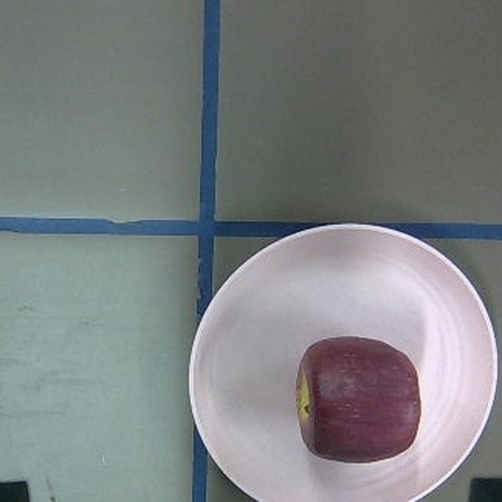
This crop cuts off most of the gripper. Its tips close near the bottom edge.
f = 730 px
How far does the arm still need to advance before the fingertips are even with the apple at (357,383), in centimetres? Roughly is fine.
25
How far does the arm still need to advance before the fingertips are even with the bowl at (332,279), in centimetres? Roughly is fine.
32
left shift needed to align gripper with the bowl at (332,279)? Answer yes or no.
no
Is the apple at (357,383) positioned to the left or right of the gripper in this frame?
right
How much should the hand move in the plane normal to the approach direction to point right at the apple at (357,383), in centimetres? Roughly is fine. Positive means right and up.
[7, -5]
